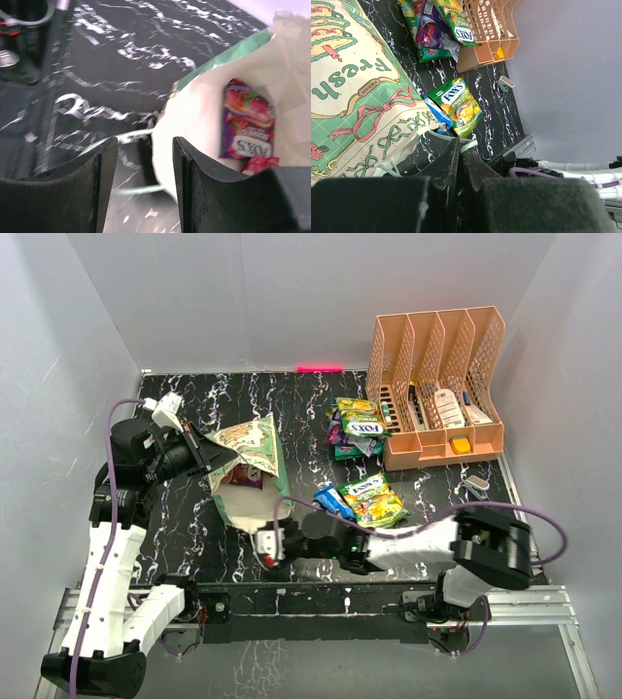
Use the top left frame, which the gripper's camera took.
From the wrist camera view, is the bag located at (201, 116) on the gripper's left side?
No.
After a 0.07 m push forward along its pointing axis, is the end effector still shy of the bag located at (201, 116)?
Yes.
